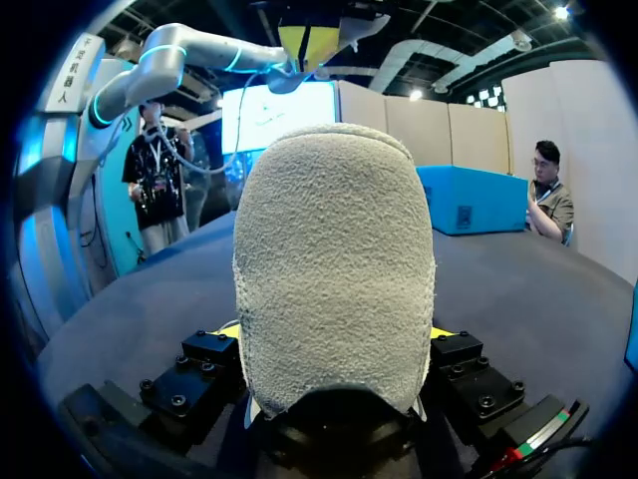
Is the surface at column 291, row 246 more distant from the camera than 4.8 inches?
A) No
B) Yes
A) No
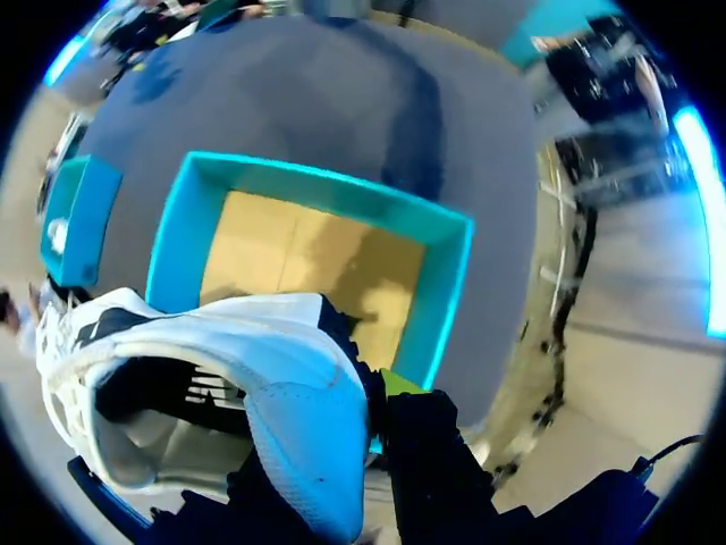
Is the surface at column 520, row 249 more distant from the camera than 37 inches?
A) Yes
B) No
B) No
